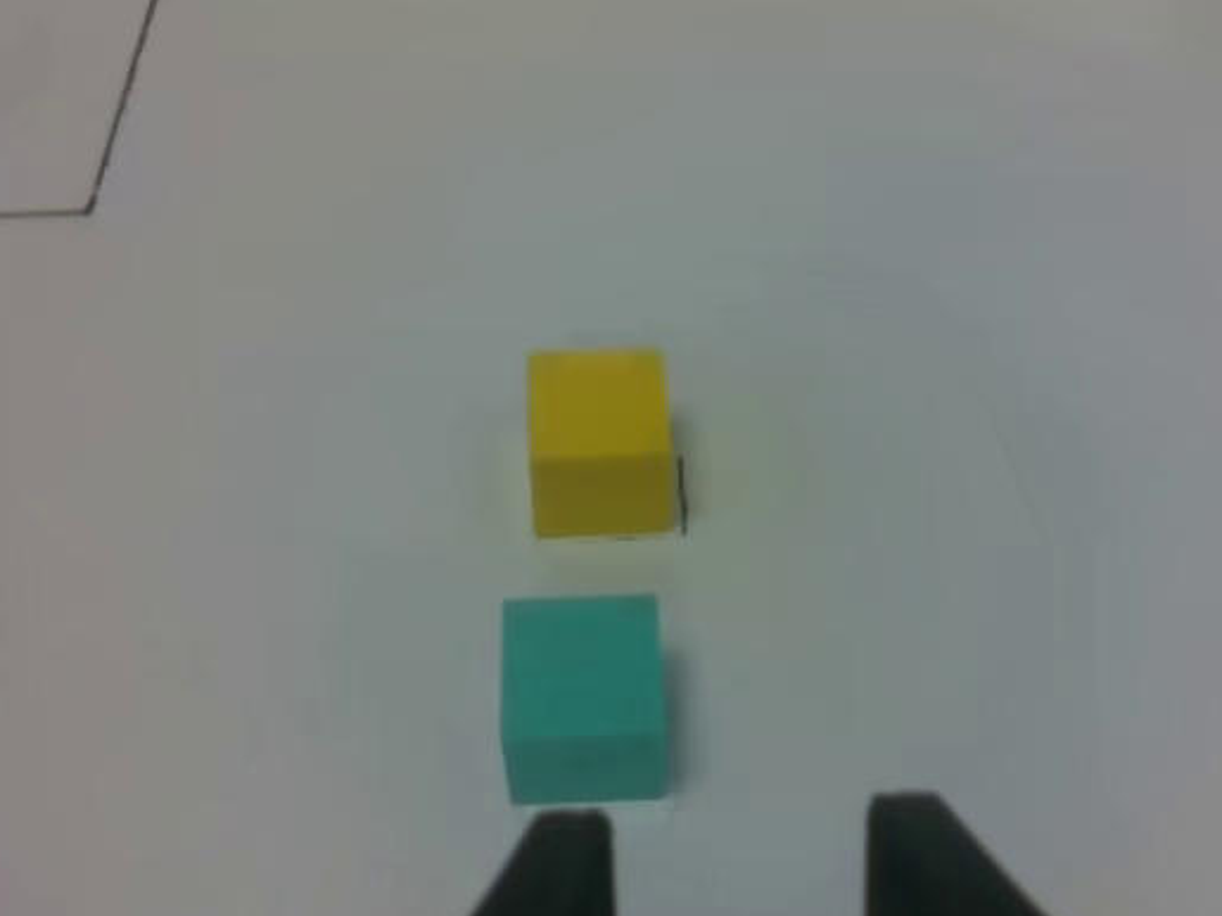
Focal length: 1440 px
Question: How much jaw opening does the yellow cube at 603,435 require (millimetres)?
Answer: About 39 mm.

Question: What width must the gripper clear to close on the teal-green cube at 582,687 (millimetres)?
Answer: About 40 mm.

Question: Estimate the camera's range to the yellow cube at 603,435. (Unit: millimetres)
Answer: About 406 mm.

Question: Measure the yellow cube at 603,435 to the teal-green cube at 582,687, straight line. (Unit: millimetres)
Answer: About 81 mm.

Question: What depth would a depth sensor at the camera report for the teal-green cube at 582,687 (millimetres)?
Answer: About 358 mm.

